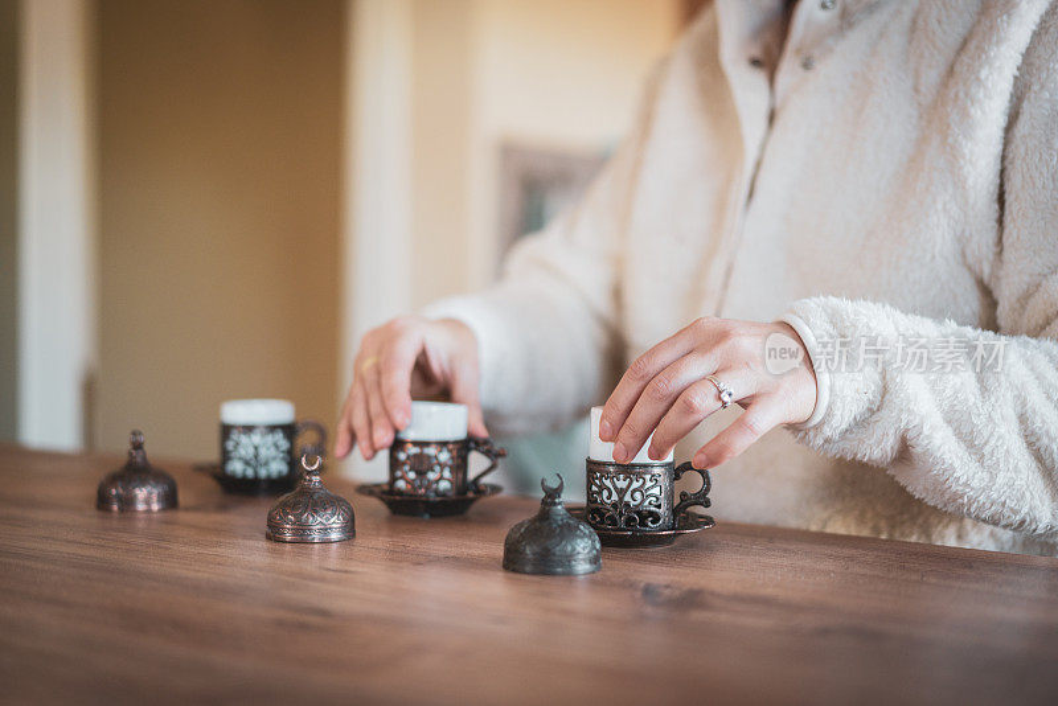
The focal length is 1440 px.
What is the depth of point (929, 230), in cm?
116.1
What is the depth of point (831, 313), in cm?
100.4
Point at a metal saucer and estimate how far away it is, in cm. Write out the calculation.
Pixel: (427, 501)
Opposite edges: (356, 491), (500, 492)
Span in the image = sqrt((500 - 356)^2 + (492 - 491)^2) = 144 px
Real span: about 11.4 cm
Depth = focal length * real span / span in the image = 1440 * 11.4 / 144 = 114.0 cm
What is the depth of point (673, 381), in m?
0.987
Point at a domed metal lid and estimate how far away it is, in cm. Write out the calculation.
Pixel: (552, 541)
Opposite edges: (507, 537), (598, 544)
Span in the image = sqrt((598 - 507)^2 + (544 - 537)^2) = 91 px
Real span: about 6.0 cm
Depth = focal length * real span / span in the image = 1440 * 6.0 / 91 = 94.9 cm
